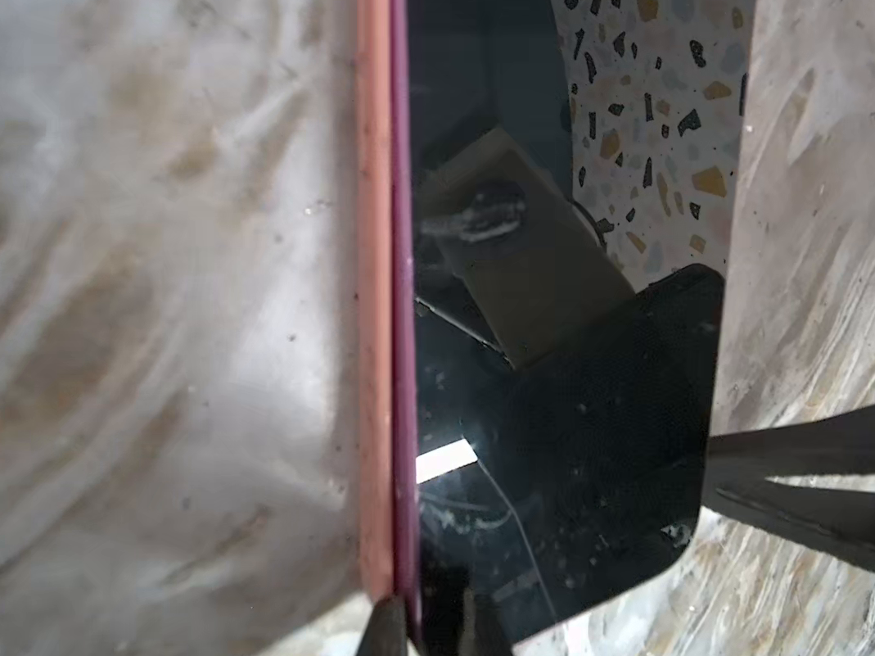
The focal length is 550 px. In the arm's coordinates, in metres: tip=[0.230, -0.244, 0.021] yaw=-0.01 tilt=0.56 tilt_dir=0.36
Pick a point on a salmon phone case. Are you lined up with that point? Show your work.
Salmon phone case: at (387, 368)
Spot straight below the gripper: (433, 636)
Error right in the image: about -0.004 m
Error up in the image: about 0.045 m
Image right, in the arm's axes = (cos(yaw), sin(yaw)) = (cos(-0.01), sin(-0.01)) = (1.000, -0.010)
Image up, in the arm's axes = (-sin(yaw), cos(yaw)) = (0.010, 1.000)
Move = error right * image right + error up * image up = -0.004 * (1.000, -0.010) + 0.045 * (0.010, 1.000) = (-0.004, 0.045) m
New position = tip + move = (0.230, -0.244) + (-0.004, 0.045) = (0.226, -0.199) m
Distance to move = sqrt((-0.004)^2 + 0.045^2) = 0.045 m
Lined up (within 0.02 m)? 0.045 >= 0.02, so no
